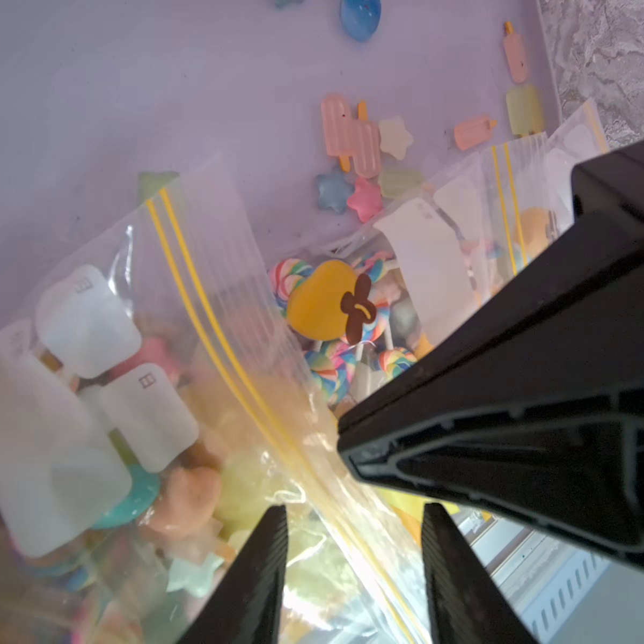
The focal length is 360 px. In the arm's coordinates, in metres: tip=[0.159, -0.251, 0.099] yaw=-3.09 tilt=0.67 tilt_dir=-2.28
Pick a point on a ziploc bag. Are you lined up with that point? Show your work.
Ziploc bag: at (61, 492)
Going straight down, the gripper lands at: (270, 430)
Offset right in the picture ≈ -0.067 m
Offset up in the picture ≈ 0.009 m (measured parallel to the ground, though from here the point appears below the landing spot)
Picture right, in the arm's axes = (cos(yaw), sin(yaw)) = (cos(-3.09), sin(-3.09)) = (-0.999, -0.052)
Picture up, in the arm's axes = (-sin(yaw), cos(yaw)) = (0.052, -0.999)
Move = offset right · picture right + offset up · picture up = -0.067 · (-0.999, -0.052) + 0.009 · (0.052, -0.999) = (0.067, -0.006) m
Goal = tip + move = (0.159, -0.251) + (0.067, -0.006) = (0.226, -0.257) m
Distance to move = √(0.067² + (-0.006)²) = 0.067 m
Lined up (within 0.02 m)? 0.067 ≥ 0.02, so no
